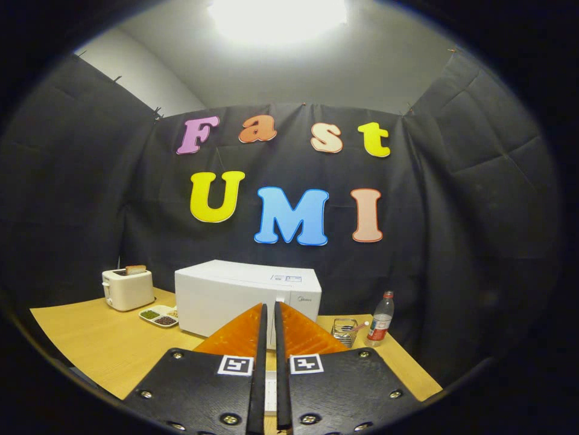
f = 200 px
Looking at the microwave seen at (x=237, y=296) and pixel (x=248, y=128), the camera sits closer to the microwave seen at (x=237, y=296).
Pixel (x=414, y=125) has a depth from the camera of 91 centimeters.
The distance from pixel (x=248, y=128) to pixel (x=139, y=187) is 79 centimeters.
